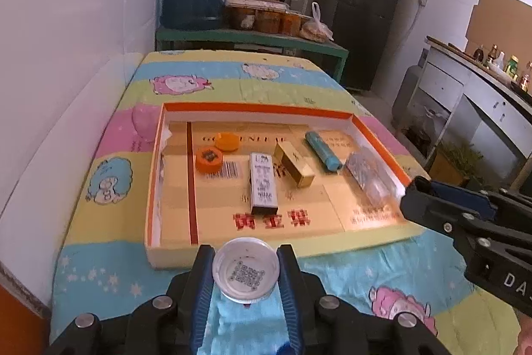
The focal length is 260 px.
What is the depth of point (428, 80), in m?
1.14
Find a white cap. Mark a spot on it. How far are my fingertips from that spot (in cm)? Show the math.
Where the fingertips would meet: at (246, 253), depth ≈ 13.1 cm
White cap: at (246, 266), depth ≈ 11.7 cm
Forward = object depth - fingertip depth = 11.7 - 13.1 = -1.4 cm
Right of the fingertips ≈ 0.0 cm
Down from the fingertips ≈ 0.3 cm
Total distance = √(forward² + right² + down²) = √((-1.4)² + 0.0² + 0.3²) = 1.4 cm
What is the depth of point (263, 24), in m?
0.94
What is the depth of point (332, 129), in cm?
40.4
